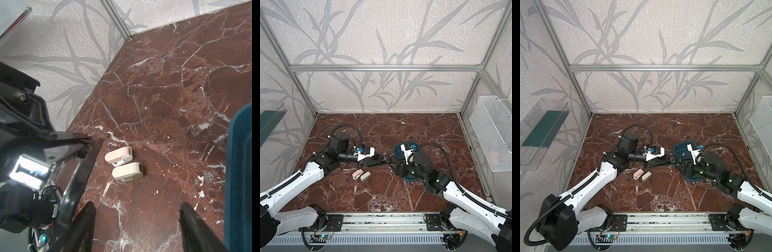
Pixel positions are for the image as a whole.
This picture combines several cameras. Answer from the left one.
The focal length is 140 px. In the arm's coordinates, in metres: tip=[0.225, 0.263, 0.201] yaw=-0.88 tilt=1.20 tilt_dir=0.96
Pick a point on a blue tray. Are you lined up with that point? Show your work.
Blue tray: pixel (232, 152)
Where the gripper would land, going straight down: (202, 226)
Gap right in the picture ≈ 0.073 m
Gap up in the picture ≈ 0.073 m
Picture right, in the arm's axes = (cos(yaw), sin(yaw)) = (cos(-0.88), sin(-0.88)) = (0.637, -0.771)
Picture up, in the arm's axes = (-sin(yaw), cos(yaw)) = (0.771, 0.637)
Move = gap right · picture right + gap up · picture up = 0.073 · (0.637, -0.771) + 0.073 · (0.771, 0.637) = (0.103, -0.010) m
Goal = tip + move = (0.225, 0.263) + (0.103, -0.010) = (0.328, 0.253) m
Distance to move = √(0.103² + (-0.010)²) = 0.103 m
Lined up (within 0.02 m)? 0.103 ≥ 0.02, so no
